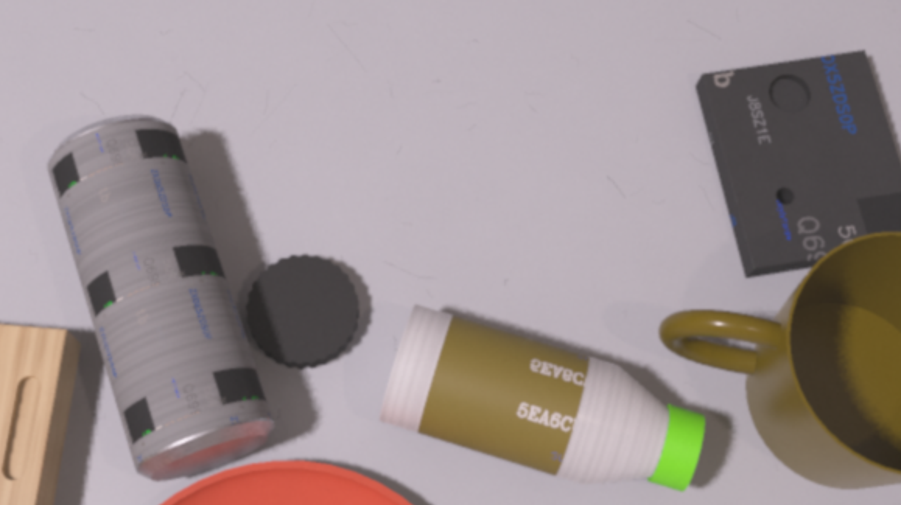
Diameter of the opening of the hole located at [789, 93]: 0.018 meters
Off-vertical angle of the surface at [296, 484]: 54°
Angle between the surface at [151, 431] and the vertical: 55°
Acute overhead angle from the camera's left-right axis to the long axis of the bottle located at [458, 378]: 17°
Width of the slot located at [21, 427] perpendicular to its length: 0.009 meters
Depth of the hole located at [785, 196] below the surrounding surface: 0.012 meters
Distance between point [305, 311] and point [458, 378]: 0.076 meters
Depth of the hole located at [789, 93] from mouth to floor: 0.005 meters
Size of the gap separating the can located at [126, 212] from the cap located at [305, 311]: 0.006 meters
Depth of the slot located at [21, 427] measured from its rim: 0.004 meters
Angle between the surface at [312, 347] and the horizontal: 0°
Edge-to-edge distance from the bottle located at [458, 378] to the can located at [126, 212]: 0.039 meters
